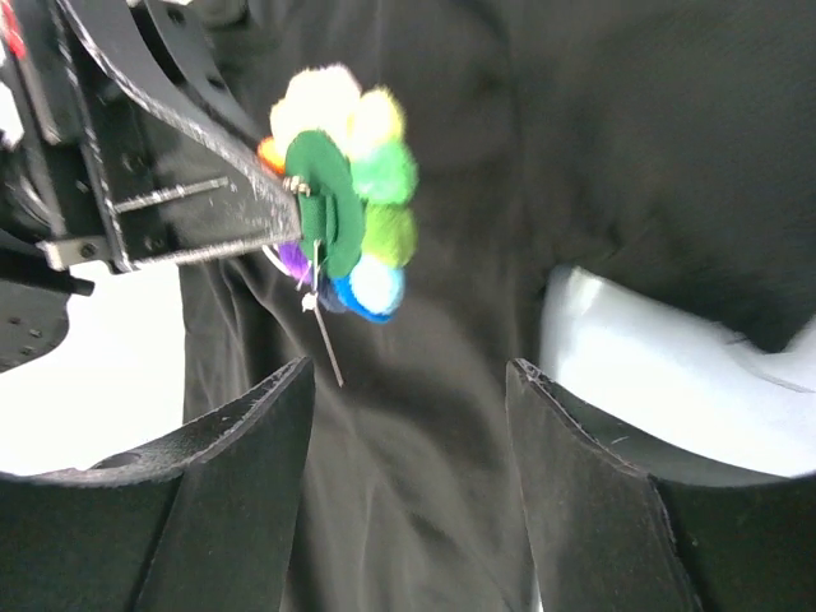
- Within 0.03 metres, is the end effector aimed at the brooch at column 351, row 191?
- no
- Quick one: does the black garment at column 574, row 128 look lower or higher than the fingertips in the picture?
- The black garment at column 574, row 128 is higher in the picture.
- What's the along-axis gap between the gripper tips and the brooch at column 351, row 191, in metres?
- 0.031 metres along the approach axis.
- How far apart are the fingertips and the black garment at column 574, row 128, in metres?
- Estimated at 0.088 metres.
